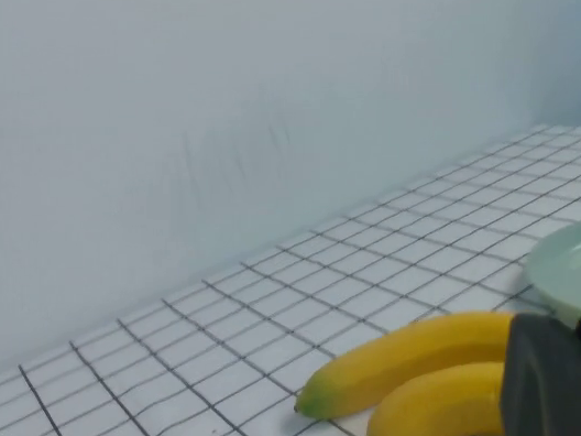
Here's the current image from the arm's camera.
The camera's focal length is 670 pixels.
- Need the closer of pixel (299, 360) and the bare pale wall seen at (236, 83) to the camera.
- Pixel (299, 360) is in front.
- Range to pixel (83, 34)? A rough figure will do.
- Approximately 24 inches.
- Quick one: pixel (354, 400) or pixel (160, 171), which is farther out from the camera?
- Pixel (160, 171), I'd say.
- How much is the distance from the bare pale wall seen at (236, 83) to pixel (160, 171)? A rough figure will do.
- Roughly 5 inches in a straight line.
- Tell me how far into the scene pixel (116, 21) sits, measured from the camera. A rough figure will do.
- Somewhere near 25 inches.
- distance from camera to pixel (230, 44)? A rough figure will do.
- That's 28 inches.
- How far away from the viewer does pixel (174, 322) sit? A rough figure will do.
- 26 inches from the camera.
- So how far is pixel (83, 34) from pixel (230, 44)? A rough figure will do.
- The distance is about 6 inches.
